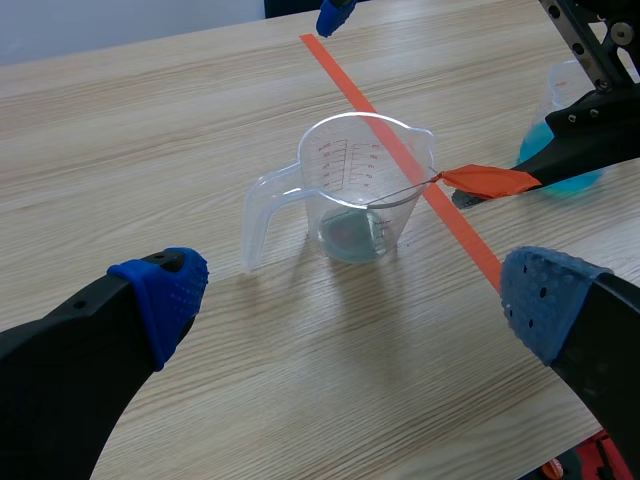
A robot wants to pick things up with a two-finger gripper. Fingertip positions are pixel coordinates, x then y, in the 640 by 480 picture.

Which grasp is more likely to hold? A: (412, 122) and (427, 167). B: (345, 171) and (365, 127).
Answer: B

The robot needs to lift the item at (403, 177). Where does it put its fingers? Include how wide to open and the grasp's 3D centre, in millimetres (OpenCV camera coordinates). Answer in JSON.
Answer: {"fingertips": [[343, 262], [358, 202]], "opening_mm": 53, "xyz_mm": [19, -12, 267]}

